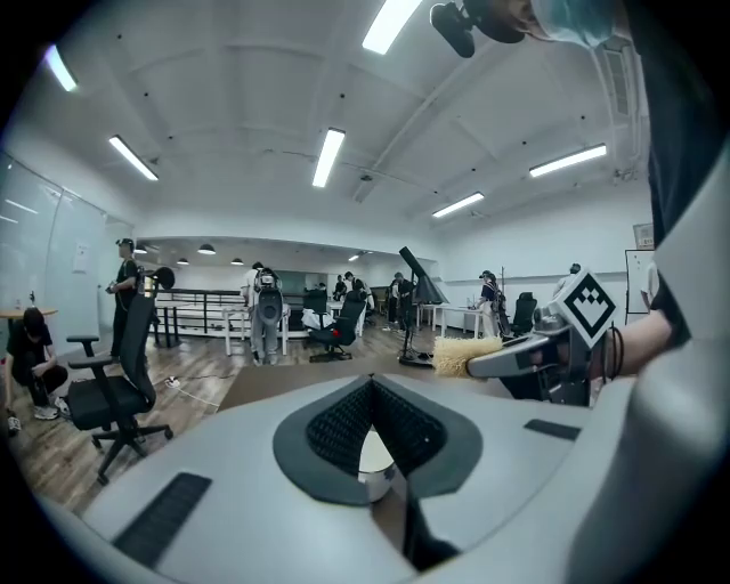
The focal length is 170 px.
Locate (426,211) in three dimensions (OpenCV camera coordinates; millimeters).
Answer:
(1628, -2156, 4334)

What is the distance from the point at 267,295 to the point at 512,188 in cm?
505.9

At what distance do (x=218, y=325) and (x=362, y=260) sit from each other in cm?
418.5

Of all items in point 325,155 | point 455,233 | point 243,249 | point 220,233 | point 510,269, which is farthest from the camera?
point 455,233

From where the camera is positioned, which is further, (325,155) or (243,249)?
(243,249)

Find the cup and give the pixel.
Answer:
(376, 456)

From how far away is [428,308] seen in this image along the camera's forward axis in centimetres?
535.7

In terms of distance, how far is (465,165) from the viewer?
2.535m

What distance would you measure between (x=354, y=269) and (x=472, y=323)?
3.672 m

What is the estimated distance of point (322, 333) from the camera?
2.416 m

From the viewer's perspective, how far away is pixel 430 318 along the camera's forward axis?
17.161ft

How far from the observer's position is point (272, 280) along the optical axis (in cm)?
211.6

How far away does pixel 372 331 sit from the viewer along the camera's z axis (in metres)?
4.546

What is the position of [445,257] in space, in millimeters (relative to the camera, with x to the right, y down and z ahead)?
(2451, -1025, 5022)

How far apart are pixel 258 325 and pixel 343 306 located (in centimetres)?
128.4

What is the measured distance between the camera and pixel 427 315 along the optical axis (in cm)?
537.5

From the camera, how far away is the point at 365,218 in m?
4.116

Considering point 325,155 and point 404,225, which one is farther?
point 404,225
